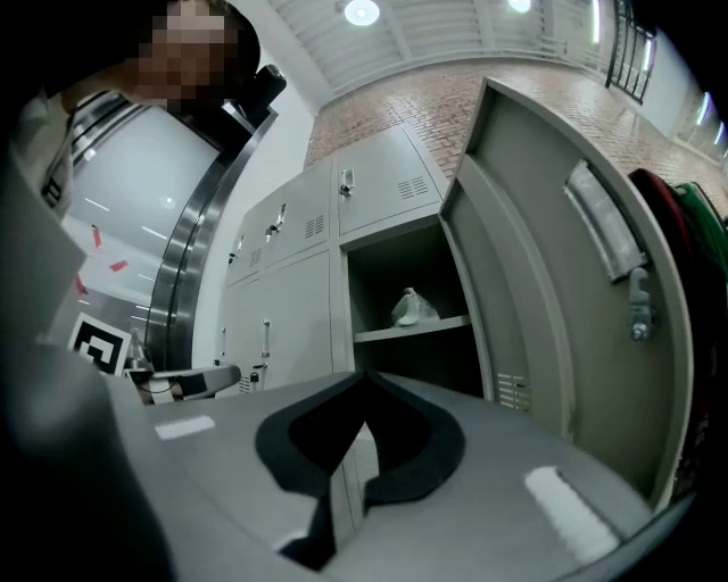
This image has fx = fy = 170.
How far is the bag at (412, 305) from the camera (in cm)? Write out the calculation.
True size: about 7.8 cm
Edges: (409, 288), (416, 324)
Apparent size = sqrt((416 - 409)^2 + (324 - 288)^2) = 37 px
Depth = focal length * true size / apparent size = 170 * 7.8 / 37 = 35.8 cm
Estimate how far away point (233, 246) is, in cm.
71.8
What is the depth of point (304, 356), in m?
0.362
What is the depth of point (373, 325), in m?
0.487
